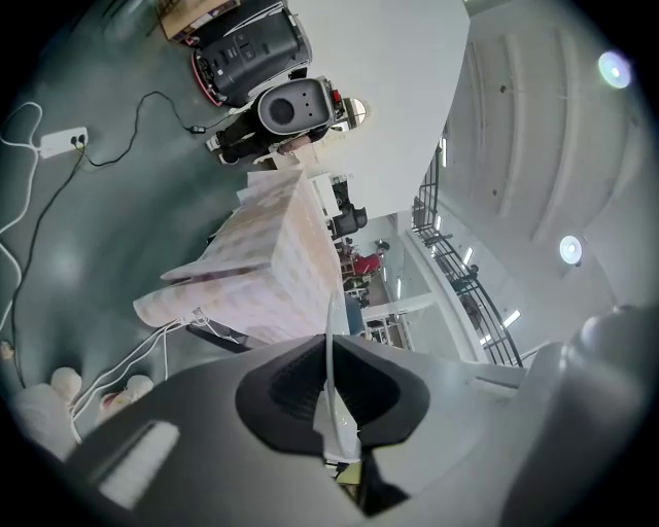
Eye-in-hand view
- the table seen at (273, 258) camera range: 250 millimetres
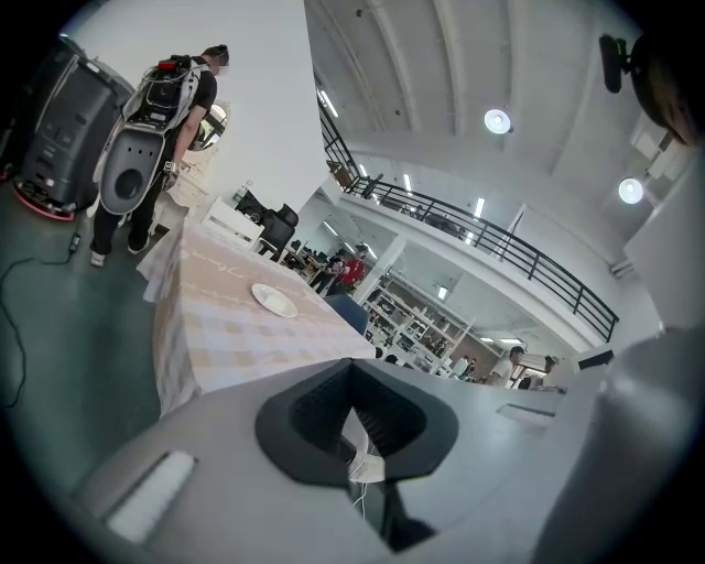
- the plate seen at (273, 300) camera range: 457 millimetres
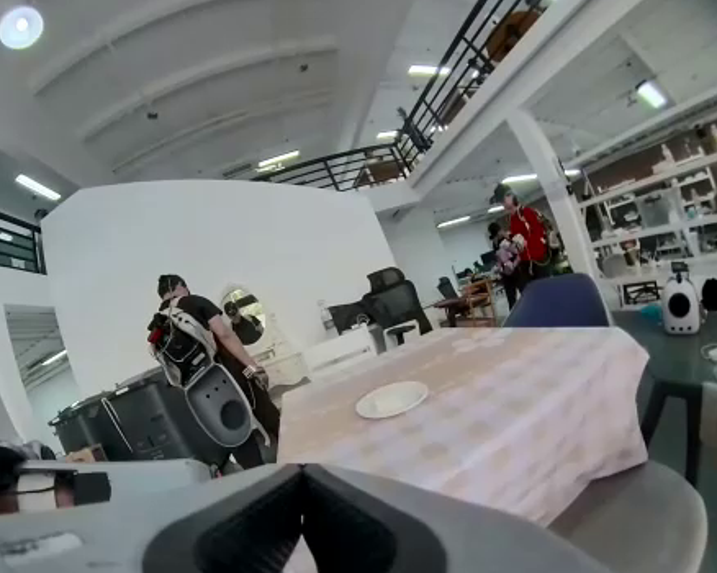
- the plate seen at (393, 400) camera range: 471 millimetres
